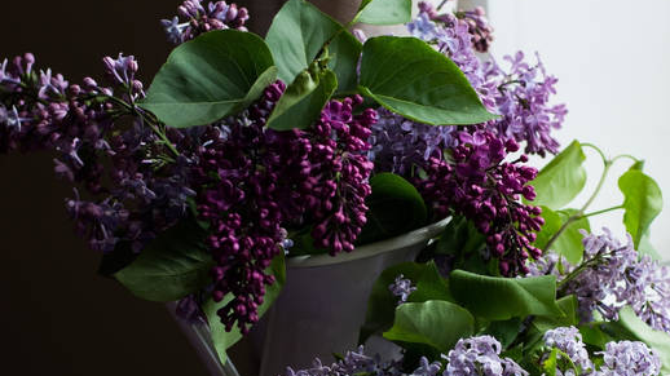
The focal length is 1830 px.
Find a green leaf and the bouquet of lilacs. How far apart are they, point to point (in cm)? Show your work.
Green leaf: at (210, 78), depth ≈ 95.7 cm
Bouquet of lilacs: at (477, 344), depth ≈ 93.7 cm
Gap across the image ≈ 19.6 cm
Depth gap = 95.7 - 93.7 = 2.0 cm
Straight-line distance = √(gap across the image² + depth gap²) = √(19.6² + 2.0²) = 19.7 cm
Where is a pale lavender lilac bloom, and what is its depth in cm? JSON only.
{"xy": [616, 282], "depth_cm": 101.7}
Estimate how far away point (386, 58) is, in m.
0.983
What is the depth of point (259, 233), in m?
0.923
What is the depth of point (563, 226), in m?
1.059
